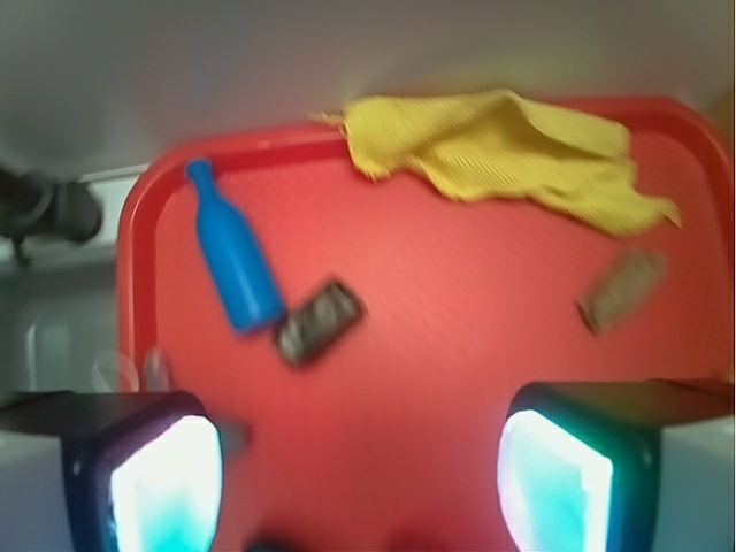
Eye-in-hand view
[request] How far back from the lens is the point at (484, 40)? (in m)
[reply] 0.19 m
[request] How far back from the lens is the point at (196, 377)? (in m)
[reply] 0.23 m
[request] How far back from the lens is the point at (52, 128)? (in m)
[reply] 0.21 m
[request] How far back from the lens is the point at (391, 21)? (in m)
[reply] 0.17 m
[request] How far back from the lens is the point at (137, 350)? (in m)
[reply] 0.23 m
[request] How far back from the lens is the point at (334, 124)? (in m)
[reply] 0.24 m
